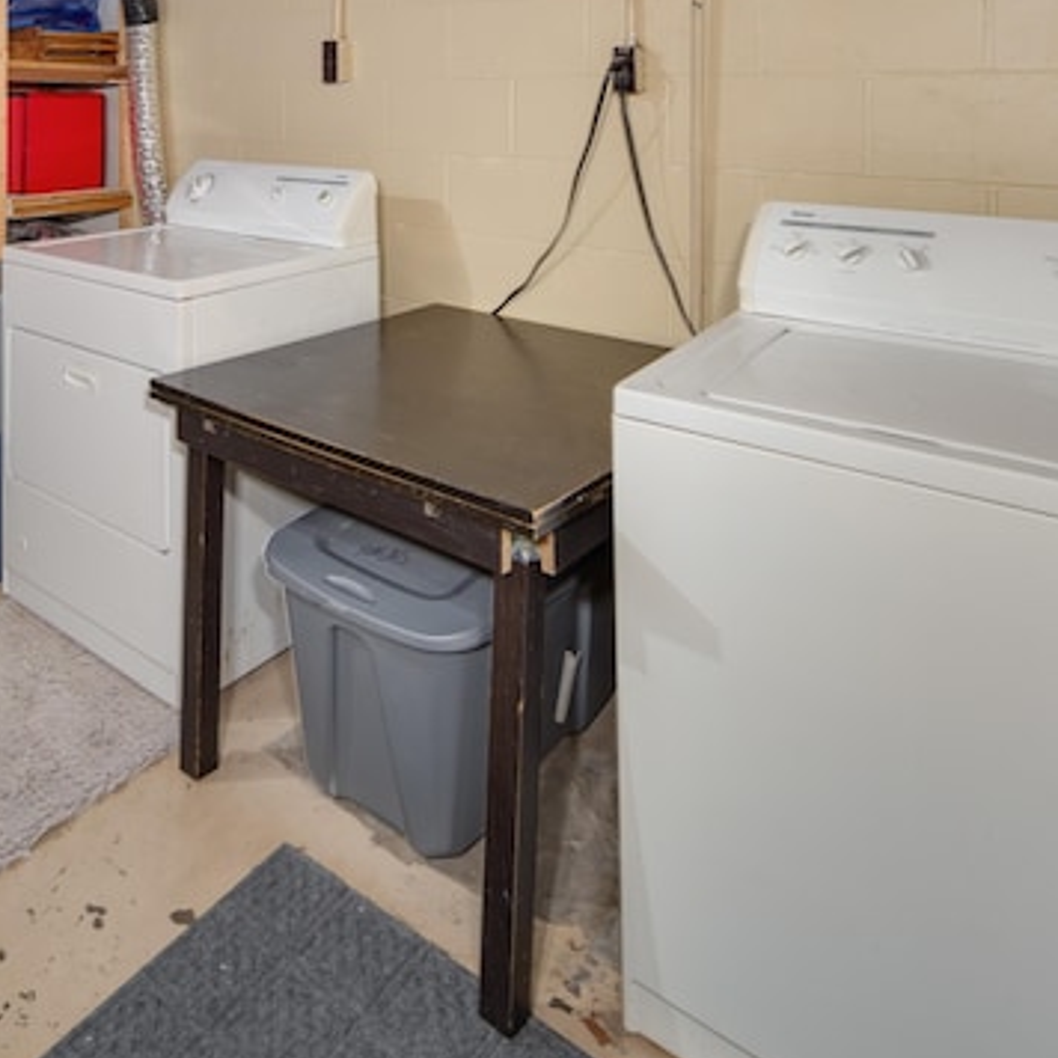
How far is the point at (141, 988) from where the picture was taken (m)? Answer in JSON.
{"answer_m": 1.98}
How far from the camera would you say the white clothes dryer at (129, 441) is (m)? Answer in JSON.
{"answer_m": 2.55}
How much is the distance from the white clothes dryer at (129, 441) to the point at (679, 1011) (m)? Answer in JSON.
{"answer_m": 1.55}
How far away does the point at (90, 506) sit from the point where this was shot (m)? Answer in JSON.
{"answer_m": 2.71}
